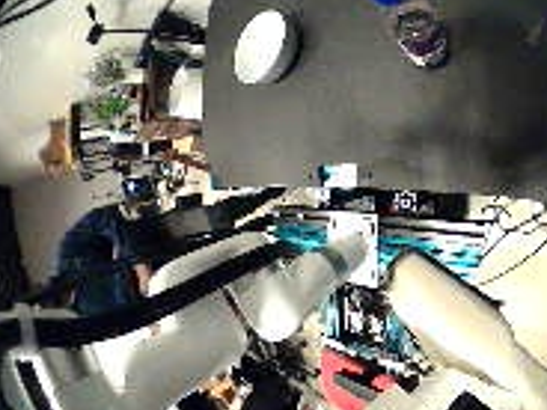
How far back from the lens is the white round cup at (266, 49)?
57.6 centimetres
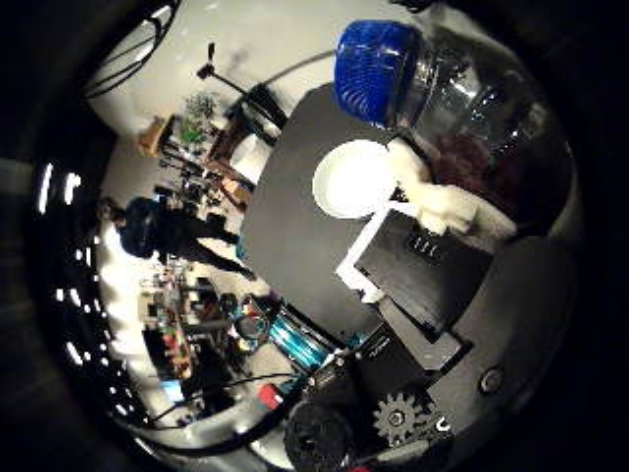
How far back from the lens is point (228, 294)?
234.5 centimetres
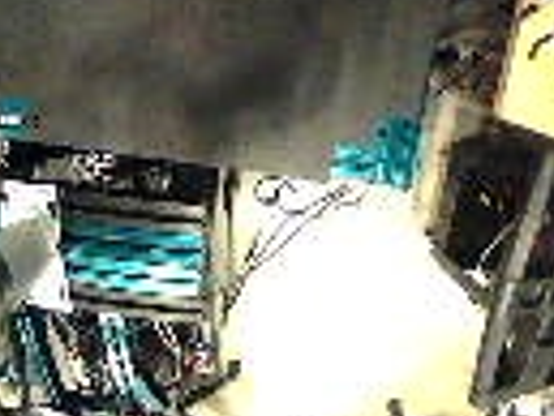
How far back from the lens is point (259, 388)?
180.4 centimetres
